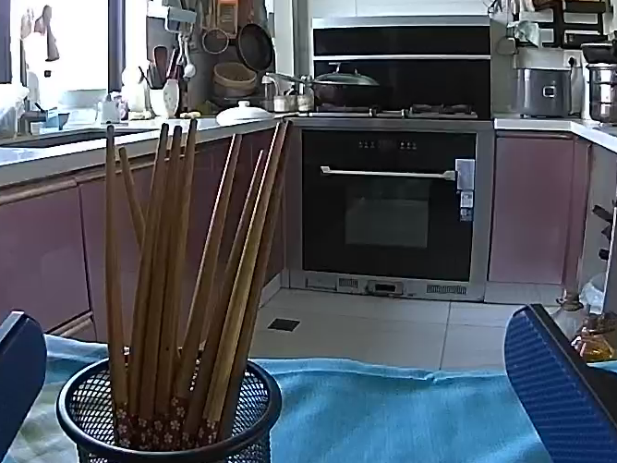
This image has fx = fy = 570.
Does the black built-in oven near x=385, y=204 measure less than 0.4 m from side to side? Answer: No
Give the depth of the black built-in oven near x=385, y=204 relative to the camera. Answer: 235.1 cm
